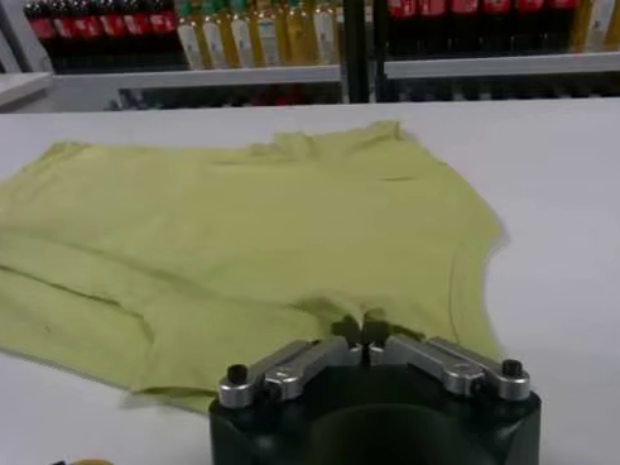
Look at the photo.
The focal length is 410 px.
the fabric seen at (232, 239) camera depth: 345 millimetres
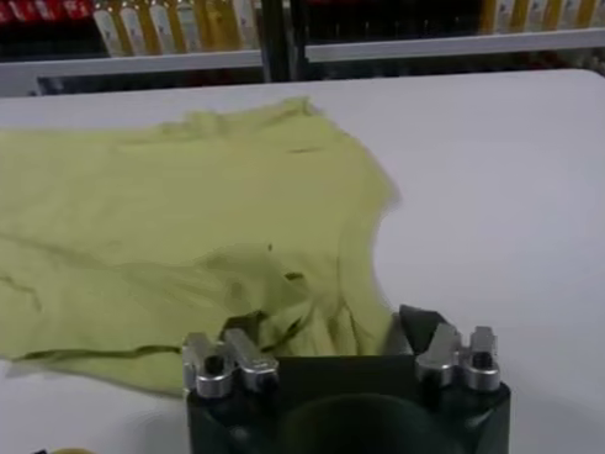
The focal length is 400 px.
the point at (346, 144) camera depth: 397 millimetres
